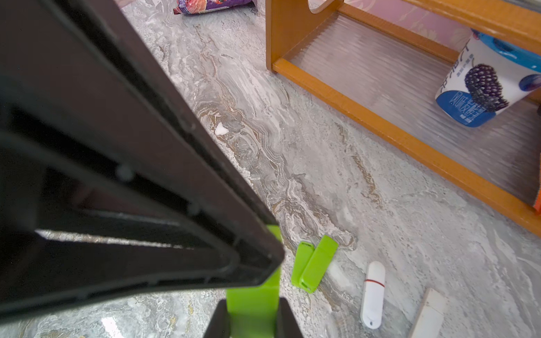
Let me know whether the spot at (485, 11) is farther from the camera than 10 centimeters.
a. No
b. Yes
b. Yes
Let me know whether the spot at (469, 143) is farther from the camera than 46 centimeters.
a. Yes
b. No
b. No
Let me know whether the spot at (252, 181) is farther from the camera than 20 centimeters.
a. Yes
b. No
a. Yes
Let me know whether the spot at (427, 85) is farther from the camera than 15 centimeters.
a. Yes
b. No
a. Yes
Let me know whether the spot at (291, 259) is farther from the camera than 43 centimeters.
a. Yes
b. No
b. No
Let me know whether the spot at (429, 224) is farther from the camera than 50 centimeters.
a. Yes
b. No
b. No
